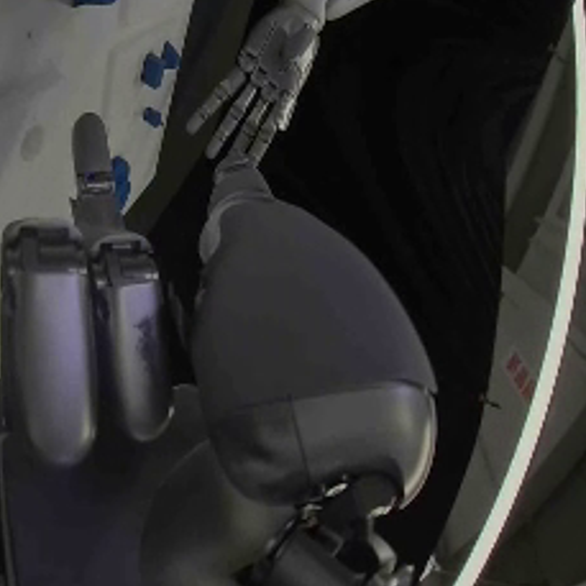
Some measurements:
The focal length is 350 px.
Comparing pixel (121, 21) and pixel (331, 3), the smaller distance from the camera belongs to pixel (121, 21).
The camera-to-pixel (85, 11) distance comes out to 0.156 m.
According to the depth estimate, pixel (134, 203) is 0.424 m from the camera.
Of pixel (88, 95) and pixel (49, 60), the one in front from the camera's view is pixel (49, 60).
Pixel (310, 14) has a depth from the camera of 0.379 m.
